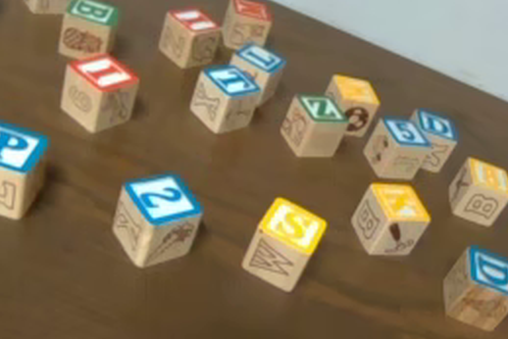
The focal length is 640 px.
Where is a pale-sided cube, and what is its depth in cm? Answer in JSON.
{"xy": [155, 210], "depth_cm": 29.5}
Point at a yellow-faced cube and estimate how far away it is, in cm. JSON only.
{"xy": [291, 230], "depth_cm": 31.9}
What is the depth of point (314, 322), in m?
0.323
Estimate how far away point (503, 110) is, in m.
0.602
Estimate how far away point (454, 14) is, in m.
0.581
